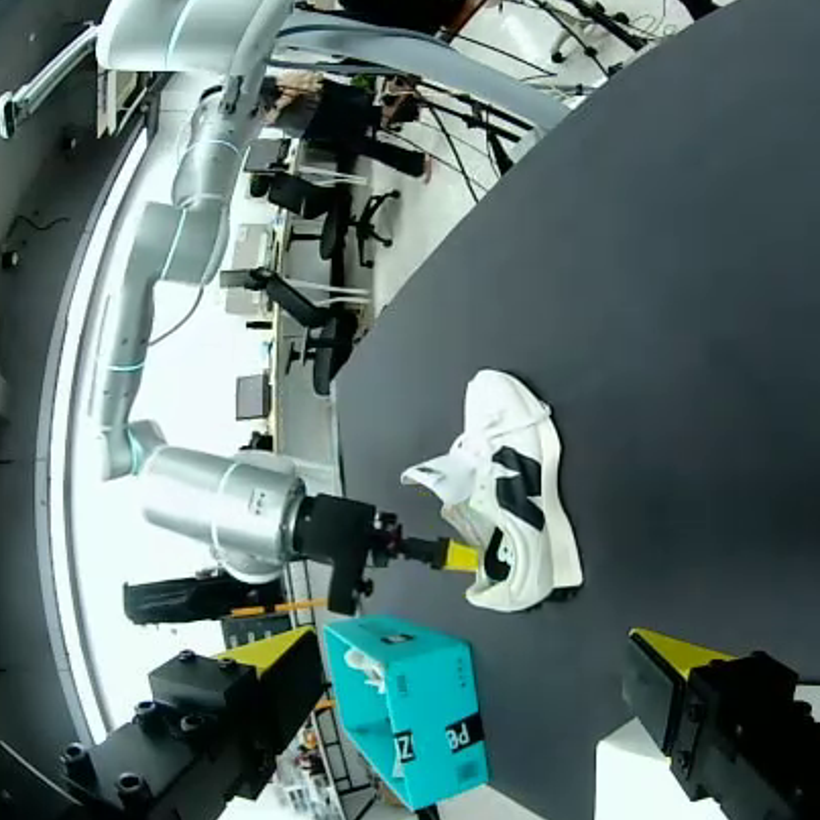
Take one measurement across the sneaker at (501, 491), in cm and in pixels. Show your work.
True size ≈ 21.4 cm
Endpoints: (464, 425), (557, 590)
Size in pixels = √((557 - 464)² + (590 - 425)²) = 189 px
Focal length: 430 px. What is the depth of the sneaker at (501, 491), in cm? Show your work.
Depth = focal length × true size / size in pixels = 430 × 21.4 / 189 = 48.7 cm
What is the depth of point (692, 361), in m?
0.337
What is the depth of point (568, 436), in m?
0.474
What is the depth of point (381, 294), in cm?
291.4
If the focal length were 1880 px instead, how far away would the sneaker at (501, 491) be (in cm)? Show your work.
Depth = focal length × true size / size in pixels = 1880 × 21.4 / 189 = 212.9 cm
